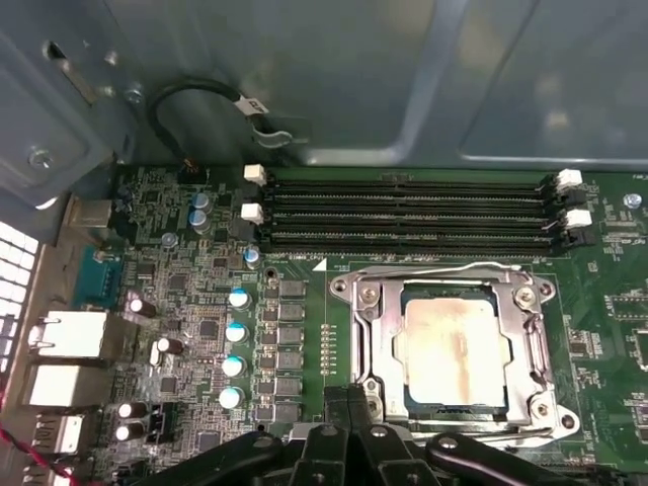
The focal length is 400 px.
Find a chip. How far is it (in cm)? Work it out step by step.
Pixel: (289, 288)
Edge pixels: (279, 289), (305, 289)
Span in pixels = 305 - 279 = 26 px
True span ≈ 1.1 cm
Distance = focal length × true span / span in pixels = 400 × 1.1 / 26 = 16.9 cm
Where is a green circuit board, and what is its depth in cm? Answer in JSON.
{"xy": [597, 314], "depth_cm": 18.0}
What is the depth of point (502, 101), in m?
0.160
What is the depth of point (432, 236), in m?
0.191
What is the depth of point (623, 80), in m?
0.148
